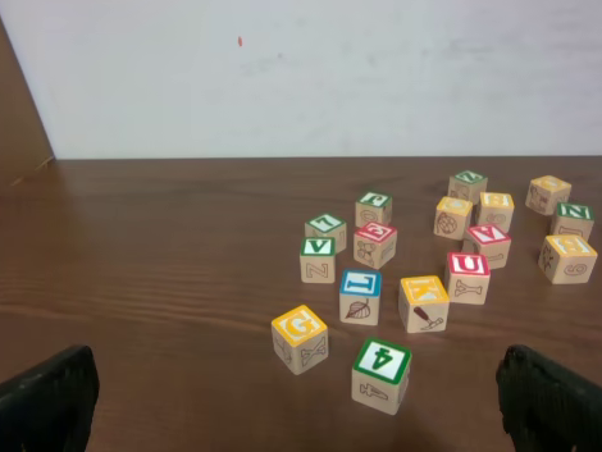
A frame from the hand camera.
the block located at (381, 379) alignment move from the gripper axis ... Right: 5.3 cm; down: 12.3 cm
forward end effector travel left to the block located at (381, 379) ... 11.2 cm
